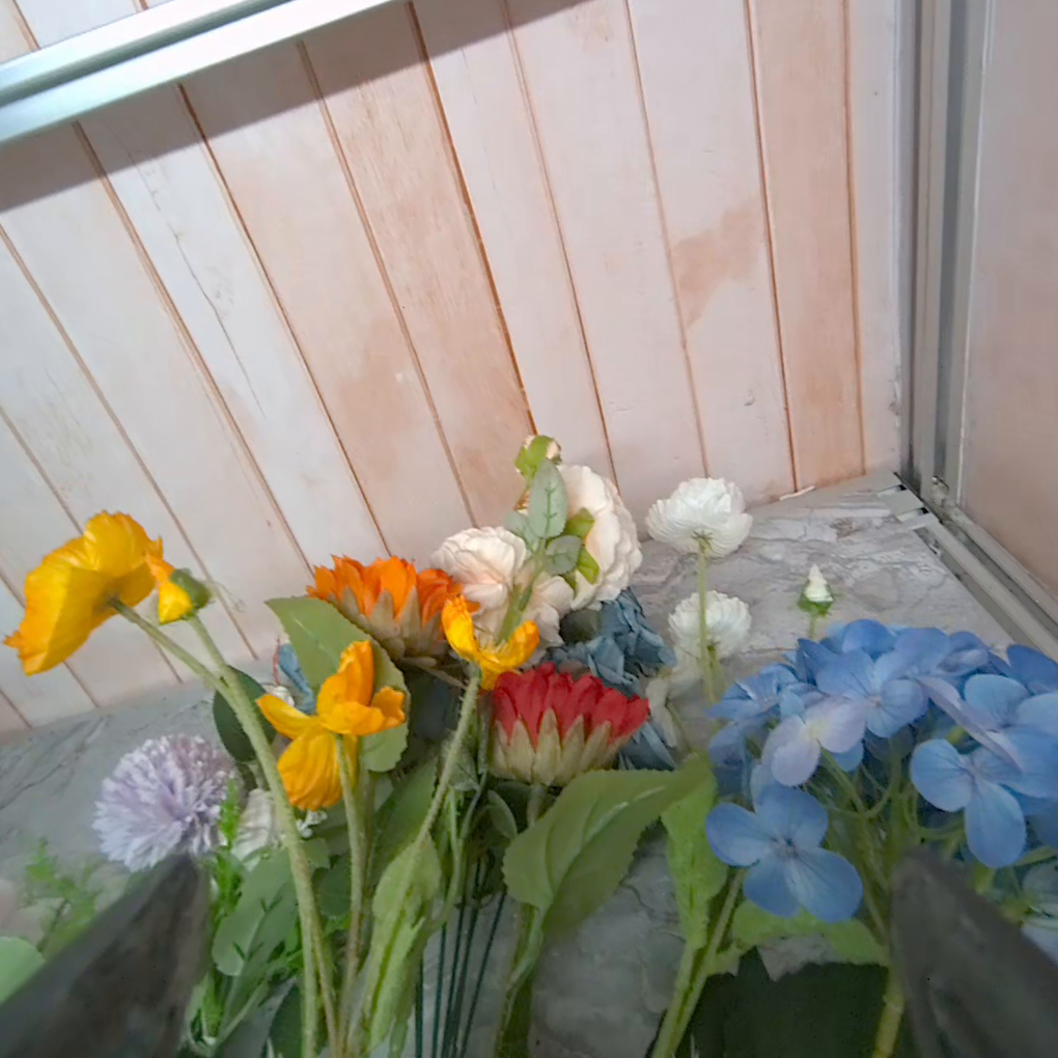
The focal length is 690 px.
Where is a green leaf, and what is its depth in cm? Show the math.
Pixel: (572, 853)
Edge pixels: (527, 904), (656, 772)
Span in pixels = √((656 − 527)² + (904 − 772)²) = 185 px
Actual span ≈ 7.1 cm
Distance from the camera = focal length × actual span ÷ span in pixels = 690 × 7.1 ÷ 185 = 26.5 cm
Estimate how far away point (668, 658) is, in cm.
38.5
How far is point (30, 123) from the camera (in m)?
0.363
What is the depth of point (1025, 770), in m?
0.220
